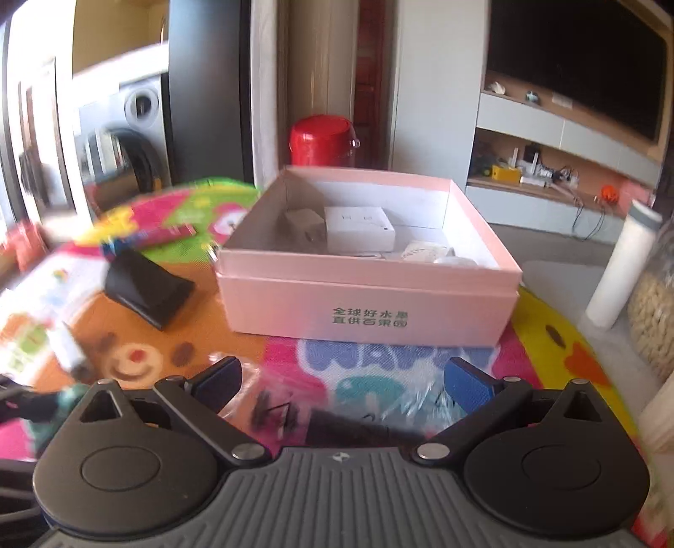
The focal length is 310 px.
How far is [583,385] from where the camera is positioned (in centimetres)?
7.4

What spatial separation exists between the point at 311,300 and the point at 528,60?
211.5 cm

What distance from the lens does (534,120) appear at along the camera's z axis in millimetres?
1452

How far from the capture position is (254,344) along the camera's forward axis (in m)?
0.215

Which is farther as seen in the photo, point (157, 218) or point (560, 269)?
point (560, 269)

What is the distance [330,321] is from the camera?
0.680 ft

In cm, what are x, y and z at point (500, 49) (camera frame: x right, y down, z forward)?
(93.1, -138.1, 126.4)

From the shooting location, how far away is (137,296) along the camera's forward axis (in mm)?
212

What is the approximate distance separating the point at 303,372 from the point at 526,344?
0.584 feet

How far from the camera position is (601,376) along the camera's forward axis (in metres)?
0.211

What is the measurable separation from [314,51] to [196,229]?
132.2 cm

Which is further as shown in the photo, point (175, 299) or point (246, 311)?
point (175, 299)

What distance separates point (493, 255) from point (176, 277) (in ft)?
0.859

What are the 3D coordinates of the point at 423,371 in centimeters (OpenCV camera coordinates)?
(5.6, 5.7, 20.1)

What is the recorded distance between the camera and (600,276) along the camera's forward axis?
555 mm

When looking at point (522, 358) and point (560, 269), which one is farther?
point (560, 269)

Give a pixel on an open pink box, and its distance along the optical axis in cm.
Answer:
[371, 291], 19.2 cm

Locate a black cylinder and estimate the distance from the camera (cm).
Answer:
(337, 417), 17.1 cm

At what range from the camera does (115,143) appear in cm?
102.0
